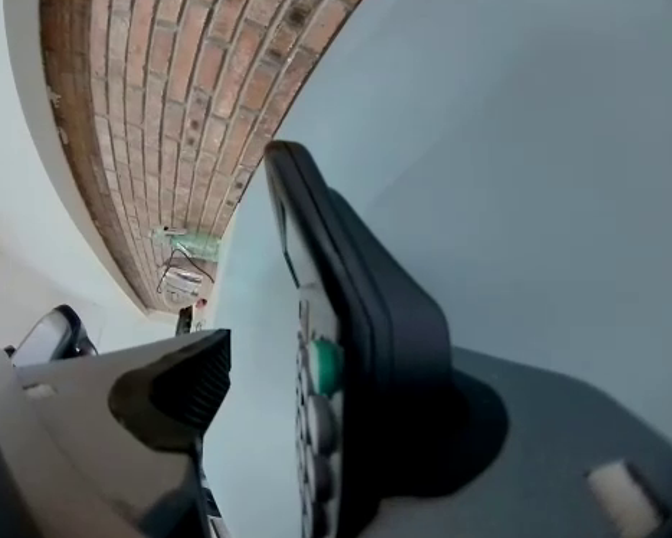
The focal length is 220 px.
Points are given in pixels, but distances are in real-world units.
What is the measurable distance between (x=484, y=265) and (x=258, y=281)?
1.126ft

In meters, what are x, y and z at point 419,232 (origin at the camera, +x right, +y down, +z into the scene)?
(0.052, -0.021, 0.132)

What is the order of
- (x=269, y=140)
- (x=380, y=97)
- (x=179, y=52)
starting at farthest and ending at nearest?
(x=269, y=140)
(x=179, y=52)
(x=380, y=97)

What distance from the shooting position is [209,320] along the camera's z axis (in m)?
0.68

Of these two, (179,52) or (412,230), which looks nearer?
(412,230)

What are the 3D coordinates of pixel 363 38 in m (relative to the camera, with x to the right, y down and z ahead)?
(0.052, -0.310, 0.203)

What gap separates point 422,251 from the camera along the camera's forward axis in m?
0.13

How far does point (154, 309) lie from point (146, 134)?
10.326 ft

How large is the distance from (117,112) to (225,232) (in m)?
0.59

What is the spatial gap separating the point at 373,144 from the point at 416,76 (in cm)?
6.9

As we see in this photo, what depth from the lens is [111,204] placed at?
619mm

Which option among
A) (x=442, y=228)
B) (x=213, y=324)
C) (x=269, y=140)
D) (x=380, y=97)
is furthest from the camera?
(x=213, y=324)

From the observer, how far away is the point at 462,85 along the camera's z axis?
0.342 ft

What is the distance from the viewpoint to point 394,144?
0.15m

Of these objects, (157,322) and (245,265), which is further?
(157,322)

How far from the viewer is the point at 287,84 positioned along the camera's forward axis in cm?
35.3

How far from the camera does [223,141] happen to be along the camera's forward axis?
0.47 meters

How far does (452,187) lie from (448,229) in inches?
0.95

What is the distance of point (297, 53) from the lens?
297mm

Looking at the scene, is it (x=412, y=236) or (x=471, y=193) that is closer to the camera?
(x=471, y=193)

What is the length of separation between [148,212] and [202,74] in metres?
0.68

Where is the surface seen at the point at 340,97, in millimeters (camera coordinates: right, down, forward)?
(13, -221, 233)

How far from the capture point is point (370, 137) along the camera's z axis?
0.581 ft
